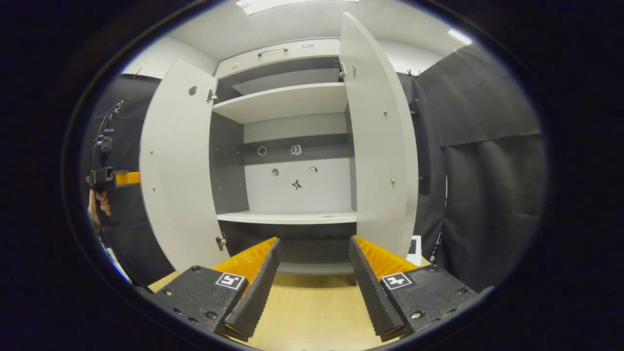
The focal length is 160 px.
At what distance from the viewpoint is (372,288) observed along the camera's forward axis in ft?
0.216

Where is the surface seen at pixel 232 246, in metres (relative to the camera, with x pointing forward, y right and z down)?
(0.518, -0.327, 0.309)

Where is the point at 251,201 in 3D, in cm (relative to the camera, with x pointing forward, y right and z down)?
(76.7, -32.4, 12.9)

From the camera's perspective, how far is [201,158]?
402 millimetres

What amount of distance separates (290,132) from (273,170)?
223 mm

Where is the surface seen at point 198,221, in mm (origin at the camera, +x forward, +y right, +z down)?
(367, -347, 143)

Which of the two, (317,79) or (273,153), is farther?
(273,153)

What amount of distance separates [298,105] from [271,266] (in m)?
0.607

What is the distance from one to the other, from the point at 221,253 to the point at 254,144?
590 mm

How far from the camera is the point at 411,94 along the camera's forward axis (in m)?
0.848

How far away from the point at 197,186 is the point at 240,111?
0.365 metres

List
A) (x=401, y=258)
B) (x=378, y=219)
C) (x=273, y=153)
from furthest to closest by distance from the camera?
(x=273, y=153)
(x=378, y=219)
(x=401, y=258)

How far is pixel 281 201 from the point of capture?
0.761 metres

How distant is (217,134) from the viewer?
494 millimetres

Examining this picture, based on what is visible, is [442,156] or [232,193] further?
[442,156]

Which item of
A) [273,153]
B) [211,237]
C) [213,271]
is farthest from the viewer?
[273,153]

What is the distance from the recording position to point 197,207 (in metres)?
0.370

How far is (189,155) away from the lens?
344 millimetres

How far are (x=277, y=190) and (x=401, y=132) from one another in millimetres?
681

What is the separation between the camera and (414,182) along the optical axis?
0.477 ft

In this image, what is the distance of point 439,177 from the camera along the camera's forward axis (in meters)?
0.803

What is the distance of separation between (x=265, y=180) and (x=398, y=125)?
0.693 m

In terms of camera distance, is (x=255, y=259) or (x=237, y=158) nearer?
(x=255, y=259)
